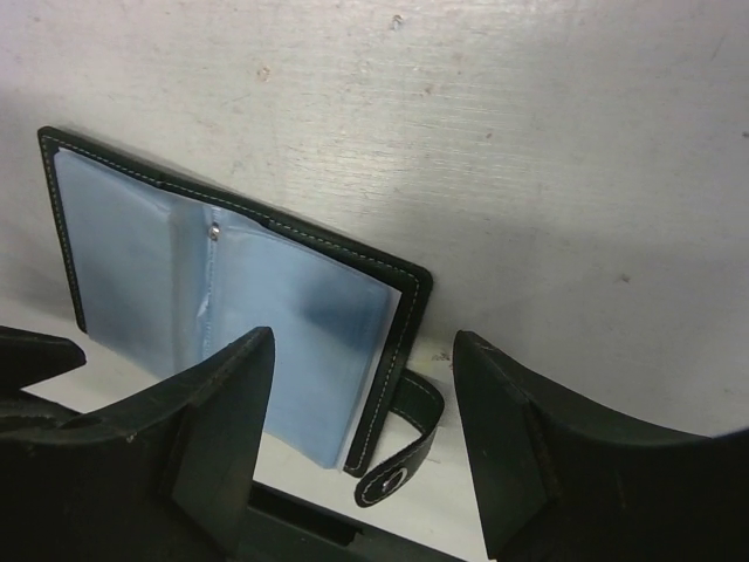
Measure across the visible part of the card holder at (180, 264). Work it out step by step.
Physical span ≈ 17.5 cm
Opposite edges: (47, 172), (438, 416)
Span in pixels = √((438 - 47)² + (416 - 172)²) = 461 px
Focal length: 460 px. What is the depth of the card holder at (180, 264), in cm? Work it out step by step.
Depth = focal length · physical span / span in pixels = 460 · 17.5 / 461 = 17.5 cm
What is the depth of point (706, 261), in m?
0.11
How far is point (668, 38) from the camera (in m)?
0.10
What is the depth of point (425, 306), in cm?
14.7
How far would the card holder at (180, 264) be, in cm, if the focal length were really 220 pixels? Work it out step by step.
Depth = focal length · physical span / span in pixels = 220 · 17.5 / 461 = 8.4 cm
